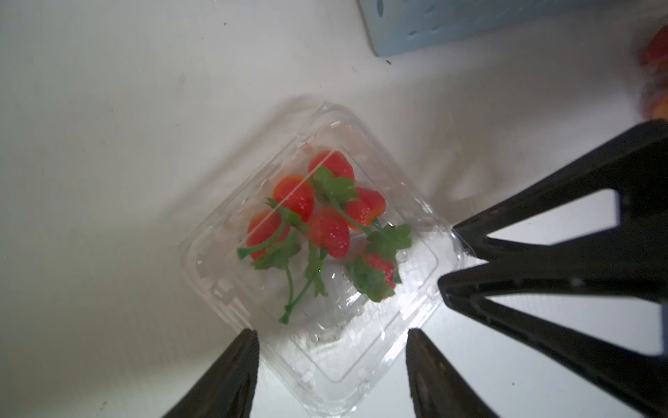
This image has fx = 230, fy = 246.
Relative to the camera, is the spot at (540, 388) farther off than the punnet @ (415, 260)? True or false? True.
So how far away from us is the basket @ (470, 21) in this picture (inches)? ~5.5 in.
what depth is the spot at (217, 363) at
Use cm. ~7.4 cm.
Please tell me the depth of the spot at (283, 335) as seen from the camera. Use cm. ~12.8 cm.
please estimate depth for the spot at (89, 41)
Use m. ~0.118 m.
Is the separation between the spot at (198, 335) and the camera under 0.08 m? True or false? False.
